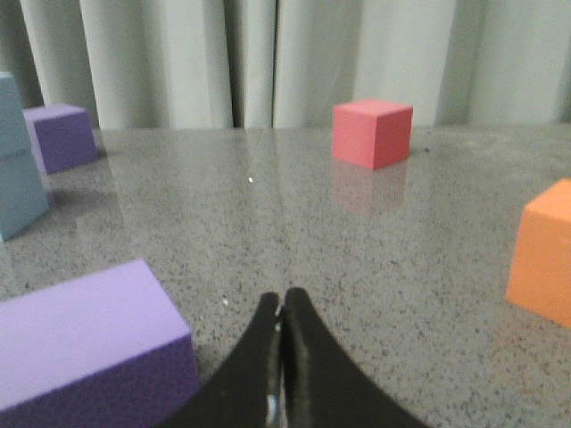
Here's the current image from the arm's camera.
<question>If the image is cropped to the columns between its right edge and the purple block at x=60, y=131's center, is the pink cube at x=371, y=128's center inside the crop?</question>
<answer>Yes</answer>
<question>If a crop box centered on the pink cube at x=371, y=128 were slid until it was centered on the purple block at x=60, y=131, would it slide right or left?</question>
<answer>Left</answer>
